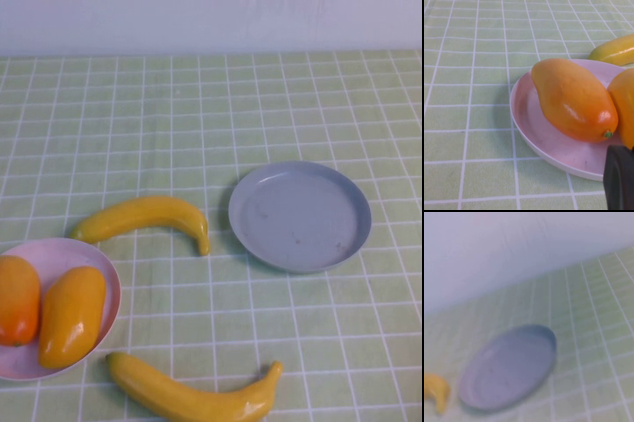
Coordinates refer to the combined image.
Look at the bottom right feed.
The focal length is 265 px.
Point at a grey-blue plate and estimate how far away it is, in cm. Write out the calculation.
Location: (507, 370)
Edge pixels: (462, 404), (553, 333)
Apparent size = √((553 − 462)² + (404 − 333)²) = 115 px
Physical size ≈ 20.2 cm
Distance = focal length × physical size ÷ apparent size = 265 × 20.2 ÷ 115 = 46.5 cm
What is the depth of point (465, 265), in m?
0.78
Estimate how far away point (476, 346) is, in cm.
59.5
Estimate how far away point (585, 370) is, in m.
0.42
